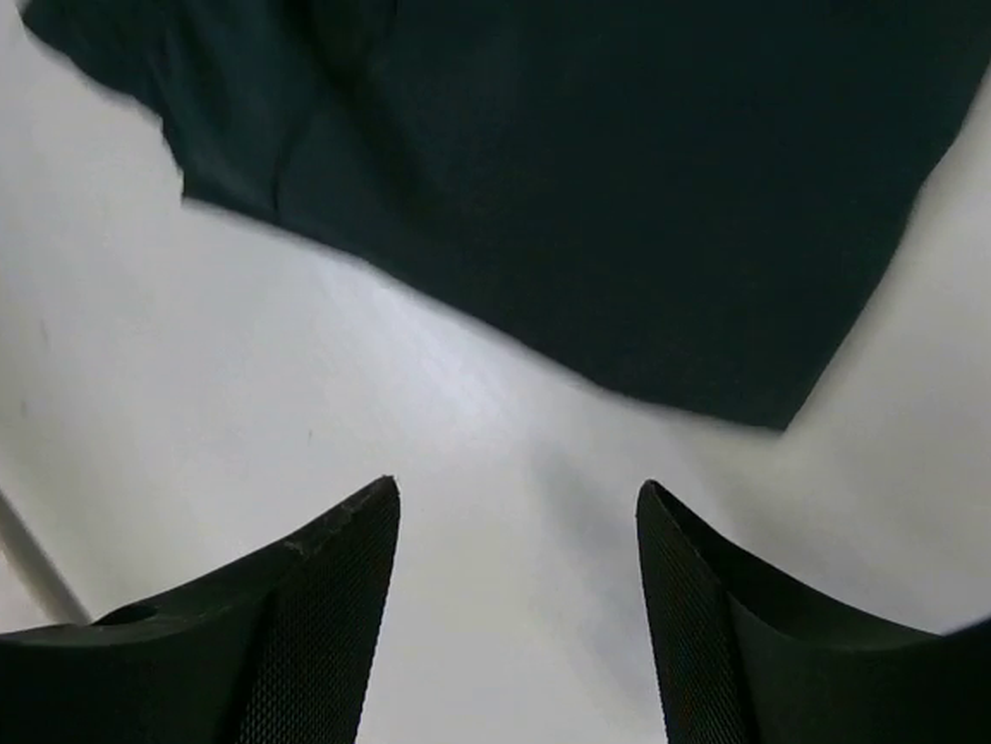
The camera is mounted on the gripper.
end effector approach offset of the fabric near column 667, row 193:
0.08 meters
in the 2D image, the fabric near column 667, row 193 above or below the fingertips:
above
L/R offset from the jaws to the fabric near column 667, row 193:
0.04 meters to the right
